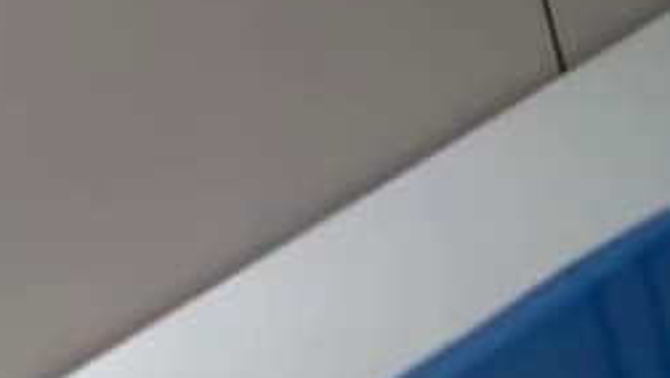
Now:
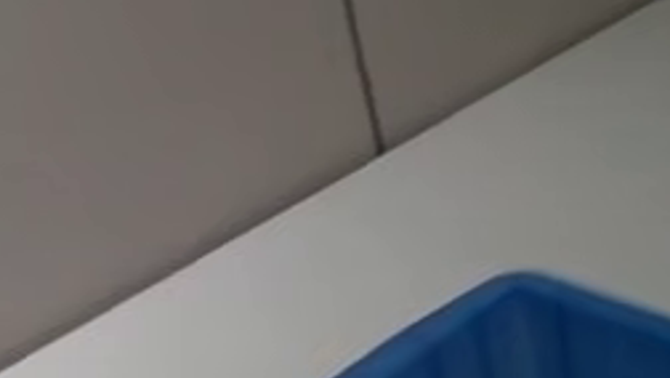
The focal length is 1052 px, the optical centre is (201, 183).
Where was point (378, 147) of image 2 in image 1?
[560, 66]
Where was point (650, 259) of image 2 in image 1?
out of view
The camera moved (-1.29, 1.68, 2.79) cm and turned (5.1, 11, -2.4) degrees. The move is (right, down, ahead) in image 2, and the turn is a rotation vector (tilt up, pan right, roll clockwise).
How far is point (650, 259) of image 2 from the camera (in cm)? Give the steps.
Same point in image 1: out of view, so can't triangulate
Depth ~ 47.6 cm
